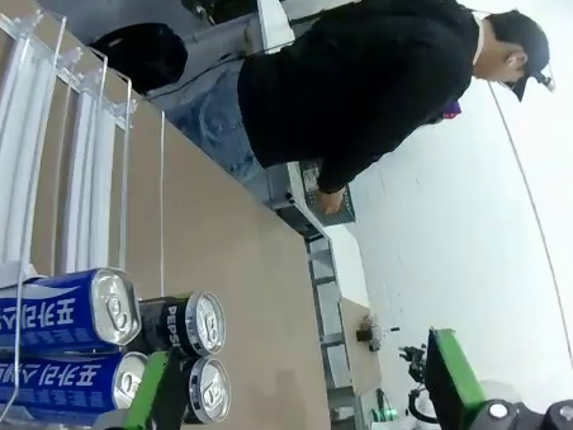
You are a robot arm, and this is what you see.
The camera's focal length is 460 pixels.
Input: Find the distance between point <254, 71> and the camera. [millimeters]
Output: 1263
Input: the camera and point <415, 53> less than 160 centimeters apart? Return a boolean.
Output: true
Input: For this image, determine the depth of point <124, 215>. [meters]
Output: 0.548
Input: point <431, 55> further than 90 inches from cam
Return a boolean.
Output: false
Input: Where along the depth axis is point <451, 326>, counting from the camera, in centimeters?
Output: 440.2
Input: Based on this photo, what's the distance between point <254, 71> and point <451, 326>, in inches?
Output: 154.9
